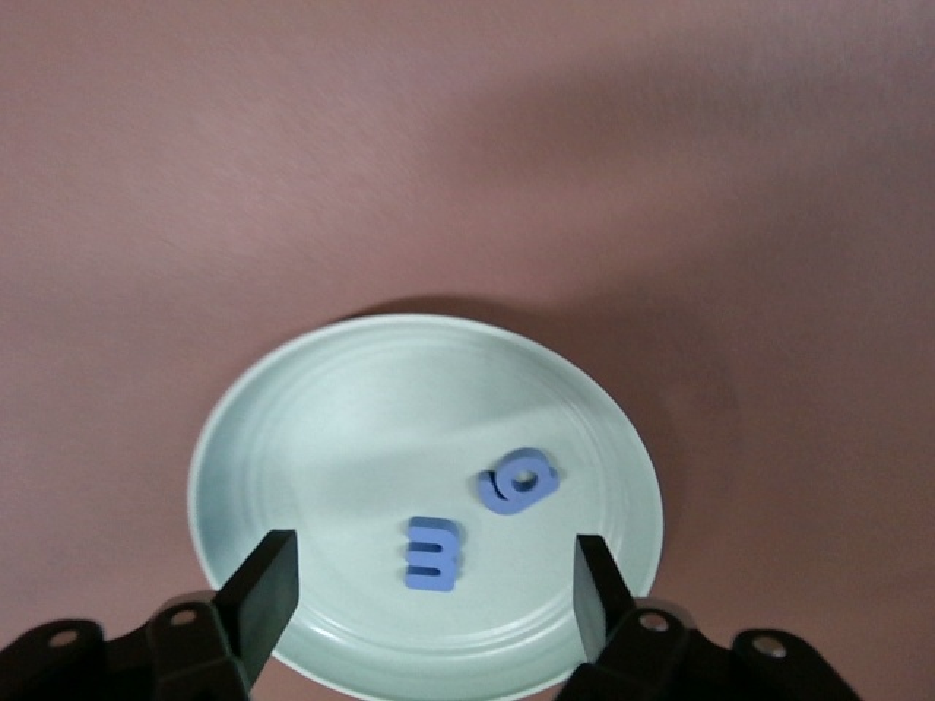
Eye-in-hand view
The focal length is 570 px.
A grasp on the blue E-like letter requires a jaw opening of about 24 mm.
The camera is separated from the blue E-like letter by 261 mm.
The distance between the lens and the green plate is 249 mm.
